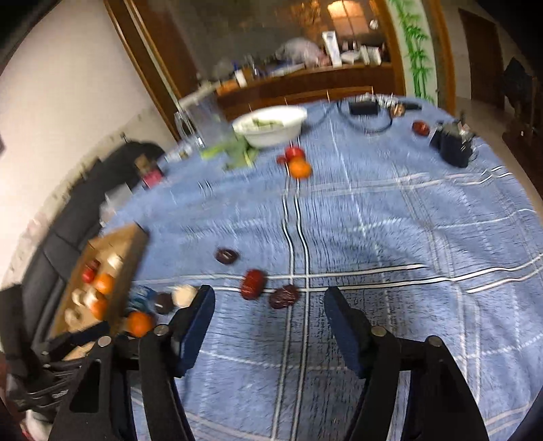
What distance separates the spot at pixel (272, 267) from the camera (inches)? 8.5 in
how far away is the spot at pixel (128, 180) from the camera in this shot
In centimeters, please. 106.3 cm
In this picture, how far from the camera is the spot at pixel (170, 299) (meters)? 0.215 m
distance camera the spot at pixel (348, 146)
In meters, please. 0.317 m
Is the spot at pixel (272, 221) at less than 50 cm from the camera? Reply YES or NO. YES
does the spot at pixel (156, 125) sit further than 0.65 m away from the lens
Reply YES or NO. YES
